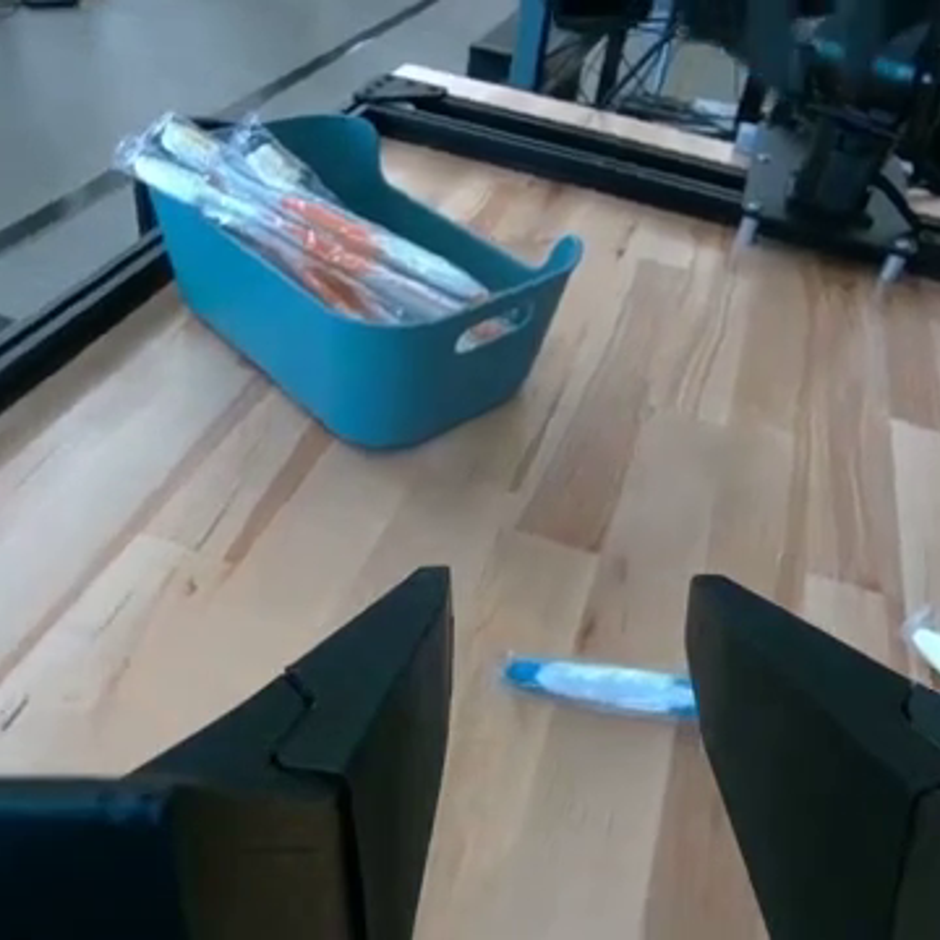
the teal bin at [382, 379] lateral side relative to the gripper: left
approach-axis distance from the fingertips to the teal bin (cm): 25.3
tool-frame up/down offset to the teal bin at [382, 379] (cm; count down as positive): 2.8
